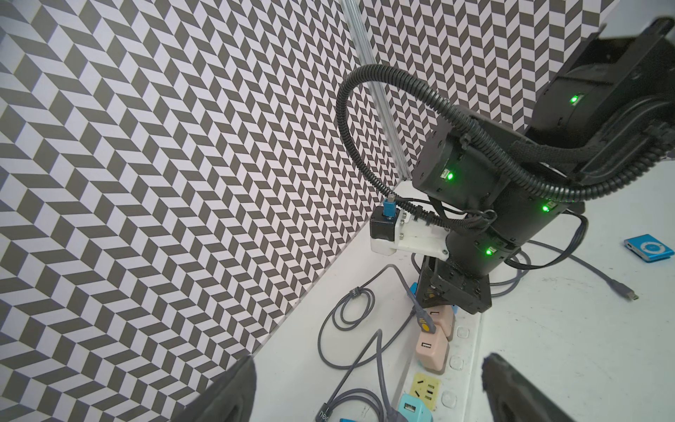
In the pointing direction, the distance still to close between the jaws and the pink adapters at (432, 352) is 0.136 metres.
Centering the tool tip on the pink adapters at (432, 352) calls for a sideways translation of 0.092 metres to the right.
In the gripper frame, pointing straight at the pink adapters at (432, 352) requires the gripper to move down.
